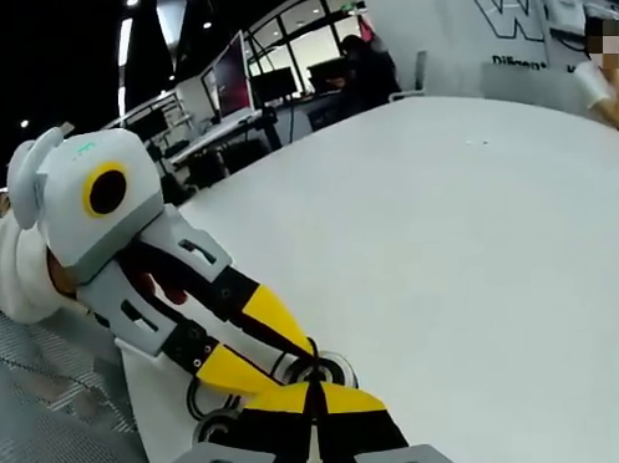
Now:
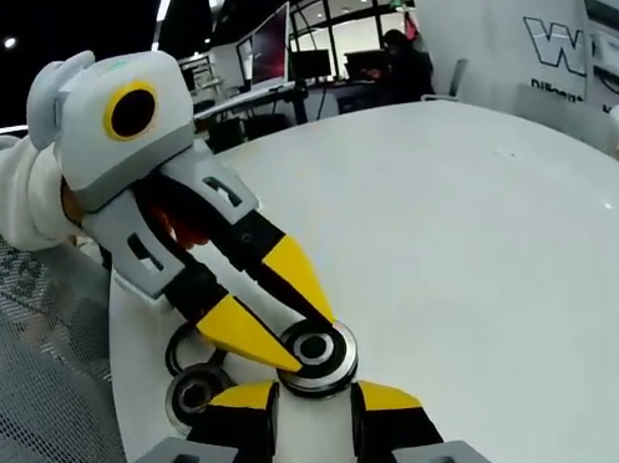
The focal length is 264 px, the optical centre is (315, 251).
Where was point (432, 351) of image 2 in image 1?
[429, 361]
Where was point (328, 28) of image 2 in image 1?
[286, 44]
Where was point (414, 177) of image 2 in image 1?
[390, 187]
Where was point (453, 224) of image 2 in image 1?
[435, 230]
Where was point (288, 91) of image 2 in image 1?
[257, 120]
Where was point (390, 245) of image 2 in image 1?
[375, 264]
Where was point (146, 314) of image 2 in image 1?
[159, 367]
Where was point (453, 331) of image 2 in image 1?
[447, 338]
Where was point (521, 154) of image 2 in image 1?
[493, 139]
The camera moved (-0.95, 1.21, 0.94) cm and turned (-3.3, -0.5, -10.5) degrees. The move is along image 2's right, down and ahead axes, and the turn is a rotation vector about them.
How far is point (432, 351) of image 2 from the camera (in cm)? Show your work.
Match in image 1: (429, 361)
Lens distortion: too large to triangulate
Estimated depth ~ 12.9 cm
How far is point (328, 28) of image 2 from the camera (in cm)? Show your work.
Match in image 1: (286, 44)
Lens distortion: too large to triangulate
Estimated depth ~ 269.3 cm
